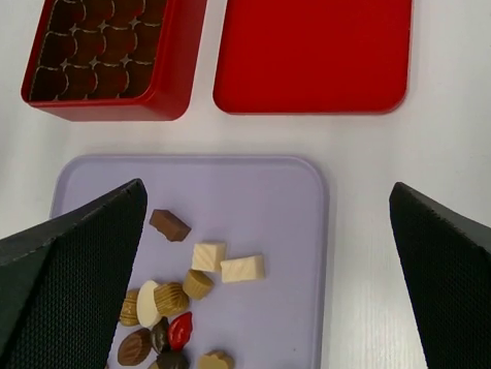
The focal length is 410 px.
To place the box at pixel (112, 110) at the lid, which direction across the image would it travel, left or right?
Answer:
right
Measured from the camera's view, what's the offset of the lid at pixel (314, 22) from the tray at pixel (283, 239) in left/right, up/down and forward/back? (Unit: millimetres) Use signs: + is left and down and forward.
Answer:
[-31, -200, 45]
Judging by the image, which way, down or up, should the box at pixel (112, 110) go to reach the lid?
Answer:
up
